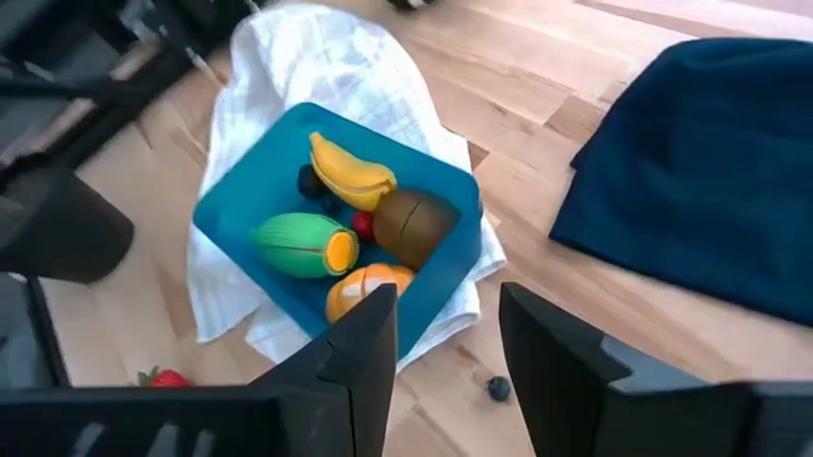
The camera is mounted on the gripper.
Report the depth value at the green fruit. Use inches. Digits only. 11.1
Next target the berry: what gripper-frame move gets the fingertips there, in inches? right by 1.6, down by 4.9 and forward by 4.2
find the forward offset of the banana from the fingertips along the gripper's pointing direction
Use inches. Digits only. 8.5
Please report the left/right offset of the banana from the gripper. Use inches. left by 2.4
Horizontal alignment with the green fruit requires moving which way, left or right? left
